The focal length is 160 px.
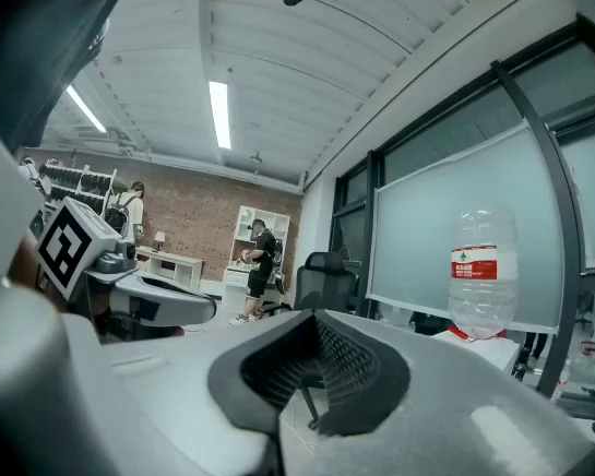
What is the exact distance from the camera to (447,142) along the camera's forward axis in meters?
0.93

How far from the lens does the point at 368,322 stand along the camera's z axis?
0.08 meters

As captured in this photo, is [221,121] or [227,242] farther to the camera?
[227,242]

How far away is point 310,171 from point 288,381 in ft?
10.90

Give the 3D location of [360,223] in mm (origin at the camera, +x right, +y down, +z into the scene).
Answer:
(806, -186, 1990)

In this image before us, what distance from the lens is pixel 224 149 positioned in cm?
268.6

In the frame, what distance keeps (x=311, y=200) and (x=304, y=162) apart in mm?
728

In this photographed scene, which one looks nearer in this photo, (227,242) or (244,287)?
(244,287)

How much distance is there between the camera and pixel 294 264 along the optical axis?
3.40 m

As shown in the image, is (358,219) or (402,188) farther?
(358,219)

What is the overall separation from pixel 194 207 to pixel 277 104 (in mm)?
2475

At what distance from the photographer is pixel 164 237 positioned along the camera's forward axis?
2.80m

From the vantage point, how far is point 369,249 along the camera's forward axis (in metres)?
1.69

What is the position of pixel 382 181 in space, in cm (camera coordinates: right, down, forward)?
(101.2, -67.4, 174.2)

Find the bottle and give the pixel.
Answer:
[480,274]

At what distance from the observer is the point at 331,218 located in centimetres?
262.9

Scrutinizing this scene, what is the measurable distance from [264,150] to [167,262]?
2.69m

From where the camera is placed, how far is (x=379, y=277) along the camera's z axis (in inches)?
60.43
